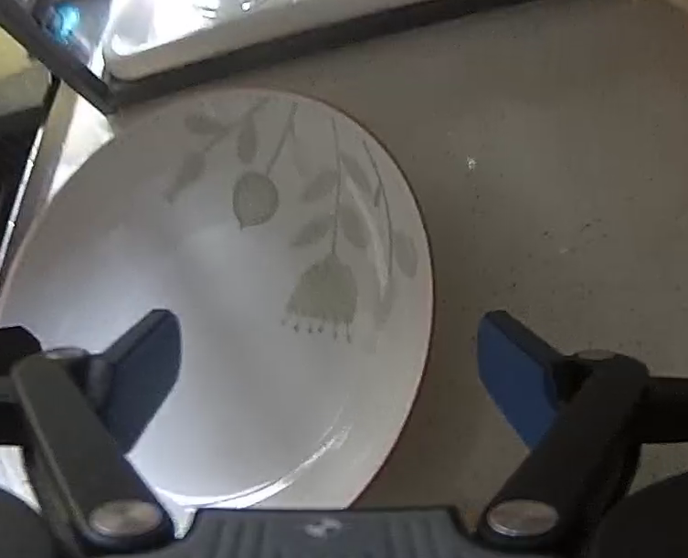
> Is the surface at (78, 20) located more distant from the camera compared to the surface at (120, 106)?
Yes
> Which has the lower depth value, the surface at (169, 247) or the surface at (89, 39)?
The surface at (169, 247)
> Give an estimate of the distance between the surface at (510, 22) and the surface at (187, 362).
0.191 meters
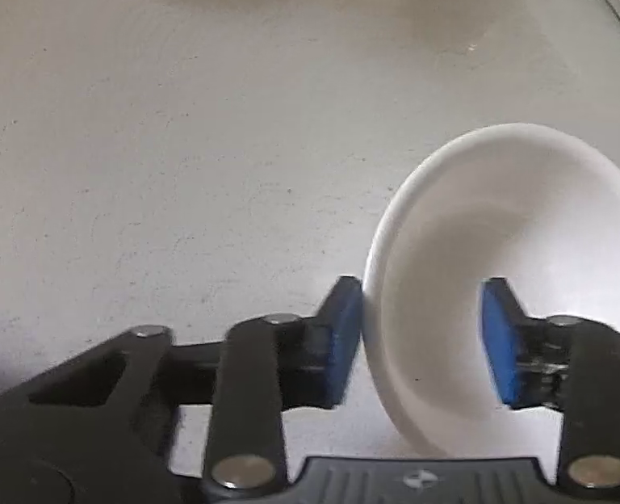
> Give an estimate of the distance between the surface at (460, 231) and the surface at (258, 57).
0.098 meters
